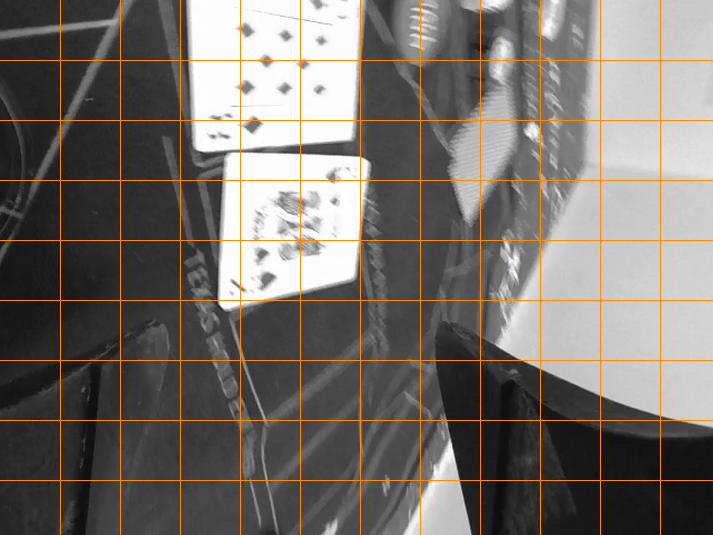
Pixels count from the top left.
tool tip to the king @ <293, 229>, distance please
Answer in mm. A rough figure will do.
79
